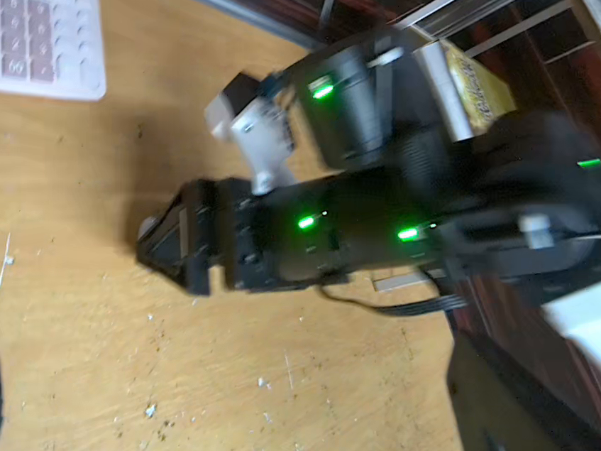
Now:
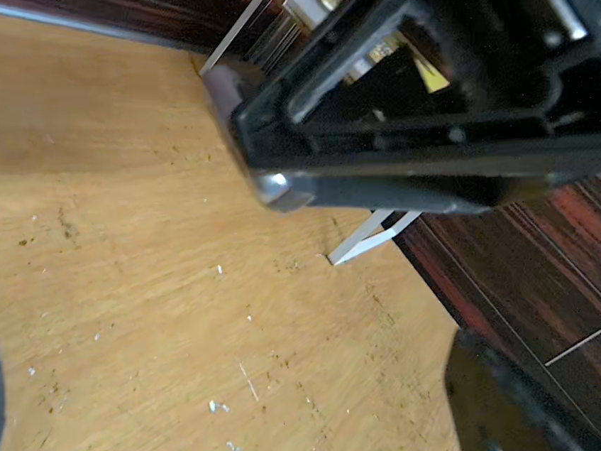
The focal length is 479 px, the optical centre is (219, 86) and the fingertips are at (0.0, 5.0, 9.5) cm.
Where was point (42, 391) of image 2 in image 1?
[154, 334]
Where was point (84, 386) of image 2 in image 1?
[180, 338]
